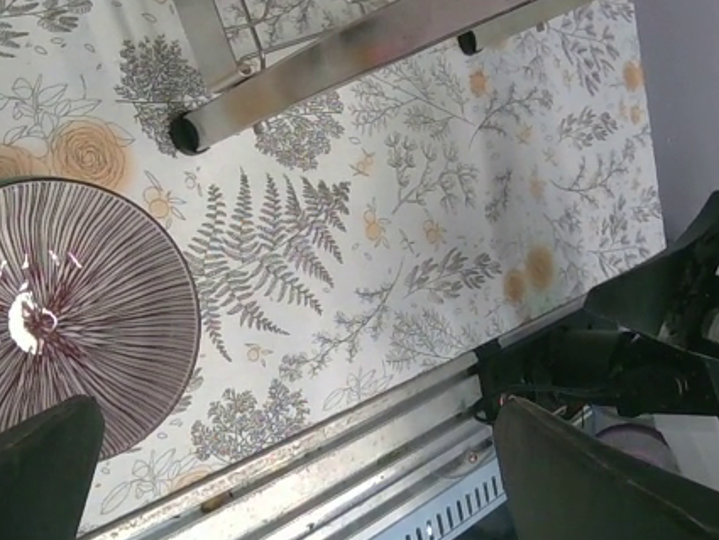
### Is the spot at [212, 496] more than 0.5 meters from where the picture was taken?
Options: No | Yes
No

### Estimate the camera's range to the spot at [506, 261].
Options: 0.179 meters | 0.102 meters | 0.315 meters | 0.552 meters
0.552 meters

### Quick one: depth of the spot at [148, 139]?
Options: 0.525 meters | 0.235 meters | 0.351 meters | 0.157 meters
0.351 meters

